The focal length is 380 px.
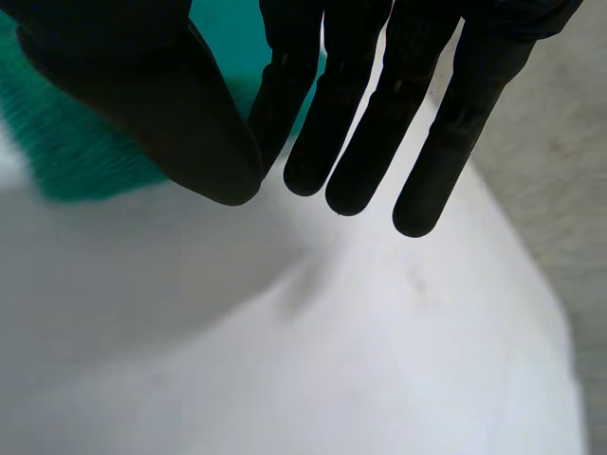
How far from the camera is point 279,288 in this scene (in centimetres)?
17.8

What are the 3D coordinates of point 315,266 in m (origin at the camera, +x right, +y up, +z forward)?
(0.008, -0.023, 0.202)

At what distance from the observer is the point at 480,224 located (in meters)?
0.461

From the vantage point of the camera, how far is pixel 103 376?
112mm

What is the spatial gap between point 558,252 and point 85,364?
24.94 inches

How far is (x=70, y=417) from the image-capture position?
10.3cm

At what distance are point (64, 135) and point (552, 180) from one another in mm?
601

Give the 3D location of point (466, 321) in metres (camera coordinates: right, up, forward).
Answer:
(0.133, -0.078, 0.299)

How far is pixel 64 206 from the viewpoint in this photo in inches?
4.99

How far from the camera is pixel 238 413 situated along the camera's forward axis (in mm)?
136

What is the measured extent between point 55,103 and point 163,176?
1.83 inches

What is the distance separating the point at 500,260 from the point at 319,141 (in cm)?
40.3

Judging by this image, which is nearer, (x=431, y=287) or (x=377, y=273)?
(x=377, y=273)

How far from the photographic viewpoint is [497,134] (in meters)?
0.555

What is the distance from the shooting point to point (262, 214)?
19.2 cm

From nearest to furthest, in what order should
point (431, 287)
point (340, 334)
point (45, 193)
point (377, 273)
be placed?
point (45, 193), point (340, 334), point (377, 273), point (431, 287)

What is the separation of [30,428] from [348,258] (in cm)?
16.8

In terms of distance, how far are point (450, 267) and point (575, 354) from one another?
1.403 ft

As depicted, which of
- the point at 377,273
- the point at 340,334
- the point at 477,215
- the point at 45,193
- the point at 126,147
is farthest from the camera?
the point at 477,215

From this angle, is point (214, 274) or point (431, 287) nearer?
point (214, 274)

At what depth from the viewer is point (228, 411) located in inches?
5.26

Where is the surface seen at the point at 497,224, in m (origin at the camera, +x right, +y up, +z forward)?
(0.280, 0.000, 0.528)

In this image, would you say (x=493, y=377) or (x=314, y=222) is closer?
(x=314, y=222)
